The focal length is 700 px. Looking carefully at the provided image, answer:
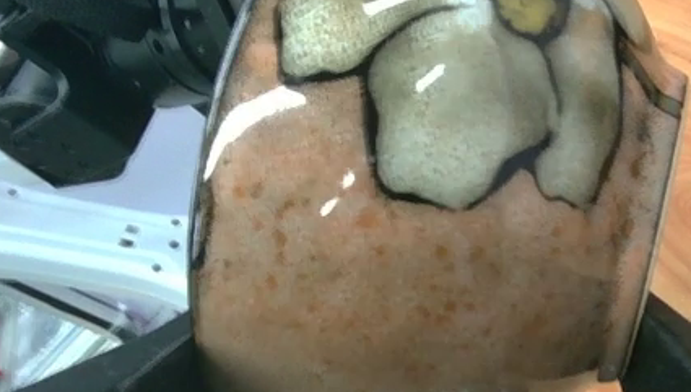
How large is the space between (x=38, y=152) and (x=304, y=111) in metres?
0.27

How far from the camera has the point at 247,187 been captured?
0.10 metres

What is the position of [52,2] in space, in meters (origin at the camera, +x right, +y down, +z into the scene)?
(-0.096, -0.065, 0.254)

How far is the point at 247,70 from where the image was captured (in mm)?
98

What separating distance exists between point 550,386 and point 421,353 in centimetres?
2.3

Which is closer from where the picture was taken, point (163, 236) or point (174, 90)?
point (174, 90)

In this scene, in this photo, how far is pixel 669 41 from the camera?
51.4 cm

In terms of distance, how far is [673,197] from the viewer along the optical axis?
17.23 inches

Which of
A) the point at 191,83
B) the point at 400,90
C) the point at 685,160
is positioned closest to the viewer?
the point at 400,90

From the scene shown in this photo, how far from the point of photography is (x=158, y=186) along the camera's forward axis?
0.79 metres

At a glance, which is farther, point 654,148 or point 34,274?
point 34,274

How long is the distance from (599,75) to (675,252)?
1.205 ft

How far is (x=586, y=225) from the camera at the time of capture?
3.74 inches

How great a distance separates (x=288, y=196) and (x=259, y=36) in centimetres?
2.3

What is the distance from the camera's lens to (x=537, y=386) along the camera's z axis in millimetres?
103

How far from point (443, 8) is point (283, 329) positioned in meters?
0.05

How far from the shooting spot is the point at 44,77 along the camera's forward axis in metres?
0.31

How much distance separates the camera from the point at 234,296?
4.01 inches

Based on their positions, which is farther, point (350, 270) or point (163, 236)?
point (163, 236)

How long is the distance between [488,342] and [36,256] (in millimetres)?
438

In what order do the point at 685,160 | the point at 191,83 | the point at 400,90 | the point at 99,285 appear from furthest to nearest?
the point at 99,285 > the point at 685,160 > the point at 191,83 > the point at 400,90

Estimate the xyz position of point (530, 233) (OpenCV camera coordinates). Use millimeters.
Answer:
(25, 5, 93)

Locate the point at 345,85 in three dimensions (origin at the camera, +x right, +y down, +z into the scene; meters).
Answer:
(0.000, -0.015, 0.095)
